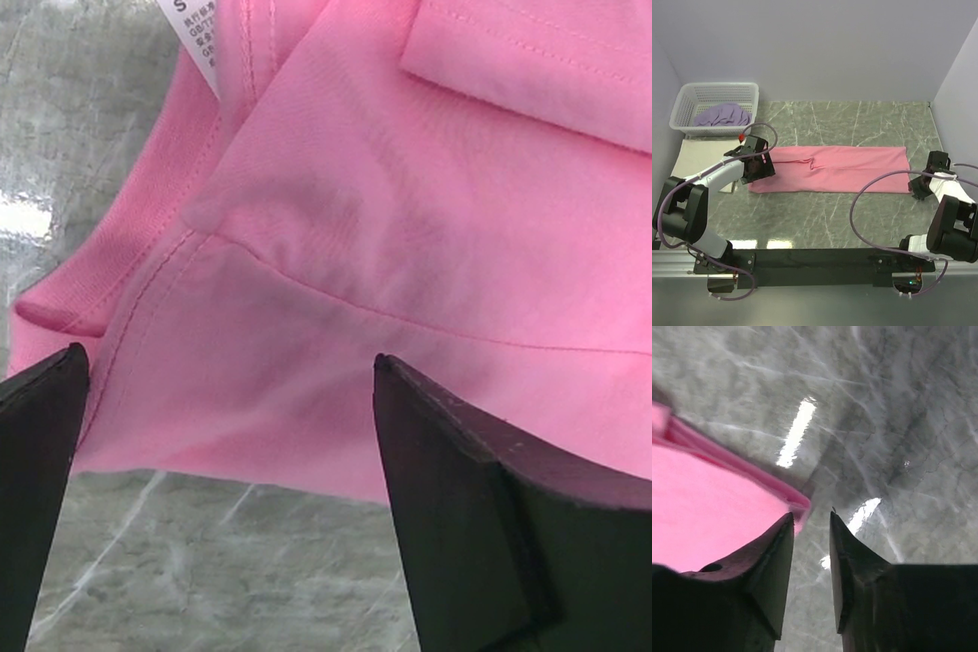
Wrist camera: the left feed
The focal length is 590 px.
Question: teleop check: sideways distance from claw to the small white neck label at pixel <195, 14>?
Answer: Left 0.3 inches.

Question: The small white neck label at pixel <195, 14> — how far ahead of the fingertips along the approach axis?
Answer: About 2.4 inches.

